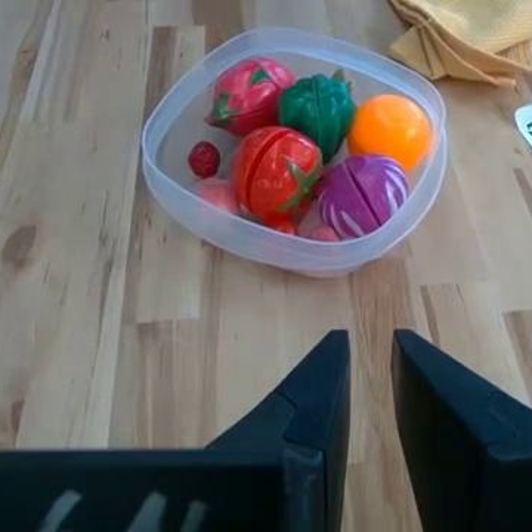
To fit around the produce at [280, 166], the fingers should spread 5 centimetres.
